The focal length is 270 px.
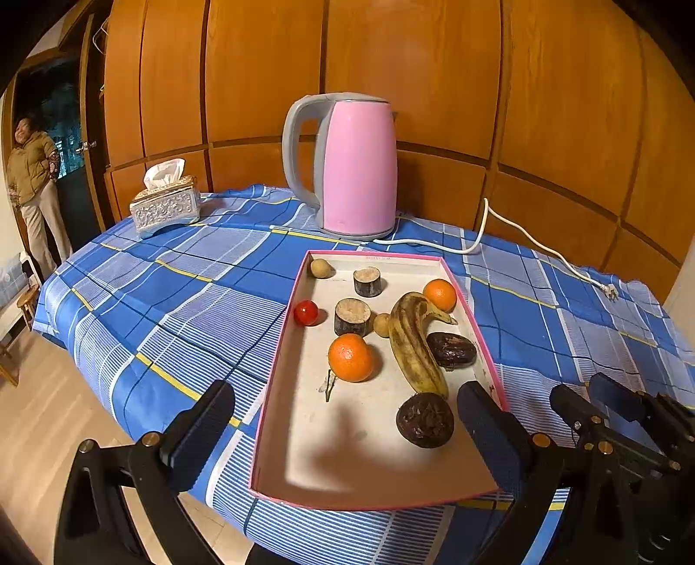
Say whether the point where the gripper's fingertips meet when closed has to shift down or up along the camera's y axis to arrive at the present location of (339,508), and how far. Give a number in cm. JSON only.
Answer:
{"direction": "down", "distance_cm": 8.8}

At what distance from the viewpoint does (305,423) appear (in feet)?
0.640

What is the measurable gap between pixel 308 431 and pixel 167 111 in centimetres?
98.7

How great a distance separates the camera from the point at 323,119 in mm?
333

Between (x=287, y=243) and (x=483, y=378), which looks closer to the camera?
(x=483, y=378)

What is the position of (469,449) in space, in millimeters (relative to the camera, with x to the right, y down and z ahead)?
(100, 118, 175)

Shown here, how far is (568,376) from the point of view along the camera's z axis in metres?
0.234

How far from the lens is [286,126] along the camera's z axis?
12.70 inches

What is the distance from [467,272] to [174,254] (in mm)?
511

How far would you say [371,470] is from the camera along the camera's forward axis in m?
0.167

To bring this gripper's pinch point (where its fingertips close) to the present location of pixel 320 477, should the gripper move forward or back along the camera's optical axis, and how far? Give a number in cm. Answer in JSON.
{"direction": "forward", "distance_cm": 3.0}

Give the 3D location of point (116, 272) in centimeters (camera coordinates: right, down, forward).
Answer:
(-43.5, -5.7, 36.7)

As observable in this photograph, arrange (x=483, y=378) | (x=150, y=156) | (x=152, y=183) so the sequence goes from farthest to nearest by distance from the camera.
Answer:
(x=150, y=156) > (x=152, y=183) > (x=483, y=378)

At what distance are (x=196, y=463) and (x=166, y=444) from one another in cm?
1.3

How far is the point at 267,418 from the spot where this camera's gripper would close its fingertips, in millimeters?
89

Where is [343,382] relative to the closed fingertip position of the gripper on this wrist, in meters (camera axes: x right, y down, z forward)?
(-0.002, 0.035, 0.098)

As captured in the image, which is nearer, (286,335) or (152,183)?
(286,335)

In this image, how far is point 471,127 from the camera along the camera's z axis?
1.357 ft

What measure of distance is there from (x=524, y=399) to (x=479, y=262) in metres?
0.269

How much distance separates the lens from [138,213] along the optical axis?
1.452 ft

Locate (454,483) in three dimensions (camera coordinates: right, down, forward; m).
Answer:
(0.081, 0.135, 0.155)

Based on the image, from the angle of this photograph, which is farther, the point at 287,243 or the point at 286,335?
the point at 287,243

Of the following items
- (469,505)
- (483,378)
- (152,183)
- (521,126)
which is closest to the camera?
(469,505)

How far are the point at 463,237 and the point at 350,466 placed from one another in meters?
0.475

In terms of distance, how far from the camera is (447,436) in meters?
0.169

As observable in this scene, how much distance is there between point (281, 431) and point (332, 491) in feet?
0.203

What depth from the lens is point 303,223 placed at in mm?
500
